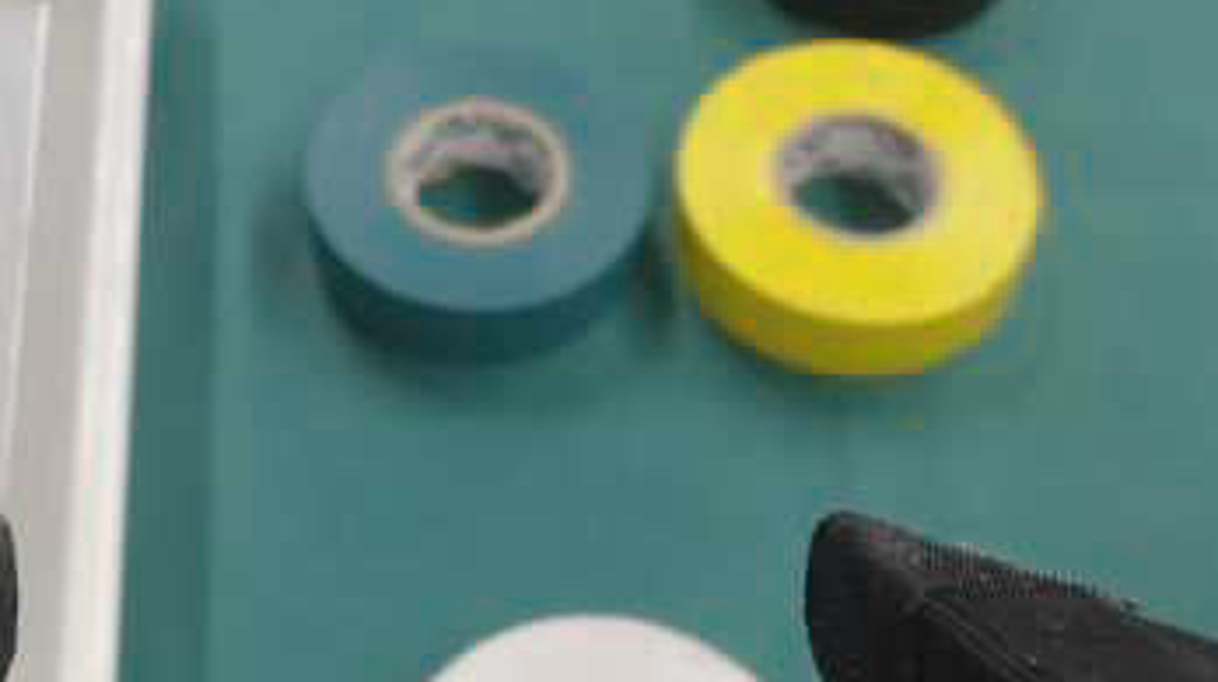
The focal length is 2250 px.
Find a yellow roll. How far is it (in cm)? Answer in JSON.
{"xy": [834, 302], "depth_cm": 45.0}
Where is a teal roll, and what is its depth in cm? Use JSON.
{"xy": [446, 285], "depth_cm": 45.1}
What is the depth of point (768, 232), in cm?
45.9
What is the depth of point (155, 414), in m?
0.458
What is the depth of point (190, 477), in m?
0.450
